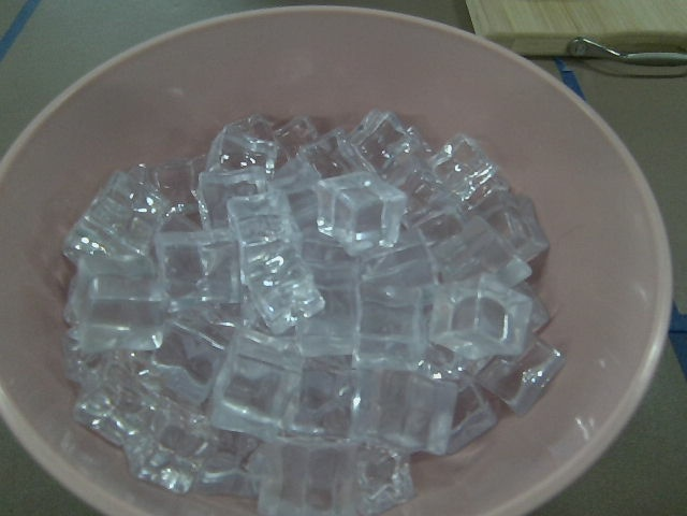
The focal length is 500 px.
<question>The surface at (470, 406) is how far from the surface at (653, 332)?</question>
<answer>Approx. 6.2 cm</answer>
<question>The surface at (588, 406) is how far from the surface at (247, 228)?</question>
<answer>Approx. 11.7 cm</answer>
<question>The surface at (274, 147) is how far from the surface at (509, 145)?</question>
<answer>Approx. 9.8 cm</answer>
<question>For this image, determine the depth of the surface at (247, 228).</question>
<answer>Approx. 17.0 cm</answer>
